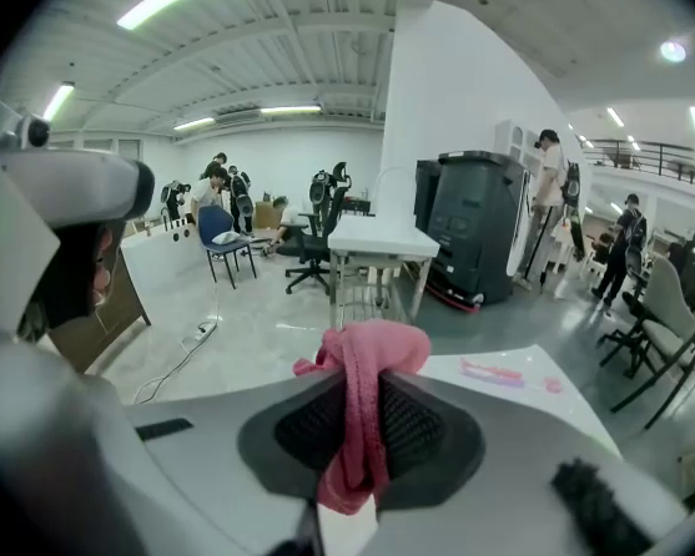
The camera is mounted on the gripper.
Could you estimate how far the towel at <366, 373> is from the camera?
approx. 0.09m
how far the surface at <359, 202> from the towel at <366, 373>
approx. 2.46m
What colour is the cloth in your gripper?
The cloth is pink.
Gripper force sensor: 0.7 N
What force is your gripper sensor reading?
0.7 N
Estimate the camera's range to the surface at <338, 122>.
approx. 3.29m
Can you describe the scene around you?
You are in a large, bright indoor workspace with white walls and long ceiling lights. Several people are standing or crouching in the background among chairs, tables and equipment. A soft piece of cloth is held in the gripper in the foreground.
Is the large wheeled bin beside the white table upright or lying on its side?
Upright
